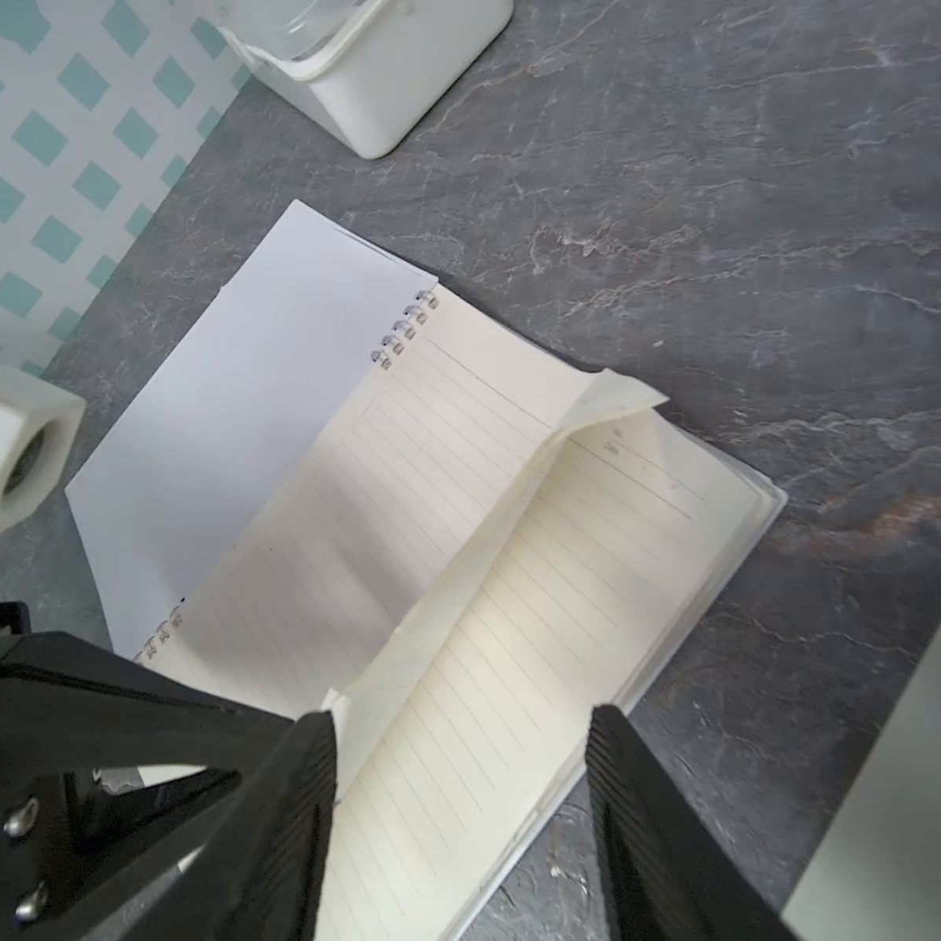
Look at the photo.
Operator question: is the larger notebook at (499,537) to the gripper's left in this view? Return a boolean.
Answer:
False
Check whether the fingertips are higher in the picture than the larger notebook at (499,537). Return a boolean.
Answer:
False
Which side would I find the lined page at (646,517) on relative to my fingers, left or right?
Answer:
Right
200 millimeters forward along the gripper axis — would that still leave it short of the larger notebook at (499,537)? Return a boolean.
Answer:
False
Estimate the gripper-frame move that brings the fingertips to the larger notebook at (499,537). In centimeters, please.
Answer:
Right 1.3 centimeters, down 2.2 centimeters, forward 9.5 centimeters
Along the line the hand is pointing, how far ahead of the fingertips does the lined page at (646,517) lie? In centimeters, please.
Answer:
8.9 centimeters
